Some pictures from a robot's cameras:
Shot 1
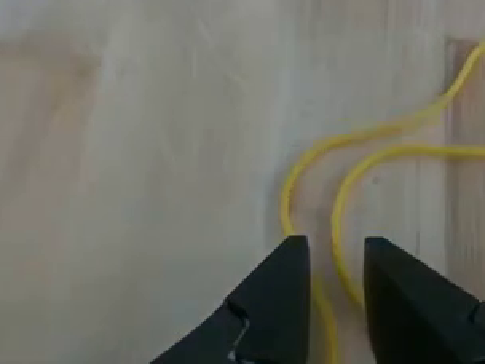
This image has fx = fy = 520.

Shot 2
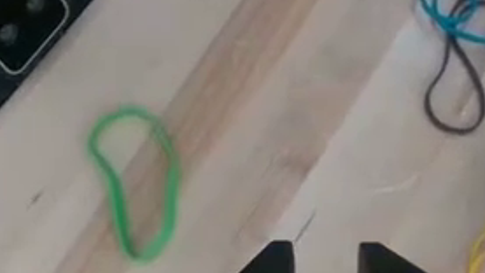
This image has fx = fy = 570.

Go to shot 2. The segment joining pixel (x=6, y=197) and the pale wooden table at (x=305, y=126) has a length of 141mm.
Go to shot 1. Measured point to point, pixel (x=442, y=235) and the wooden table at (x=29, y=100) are 106mm apart.
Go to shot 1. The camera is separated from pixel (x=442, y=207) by 115mm.
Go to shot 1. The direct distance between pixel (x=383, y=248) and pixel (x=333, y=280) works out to 20mm.
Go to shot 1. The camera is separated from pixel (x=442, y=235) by 113mm.
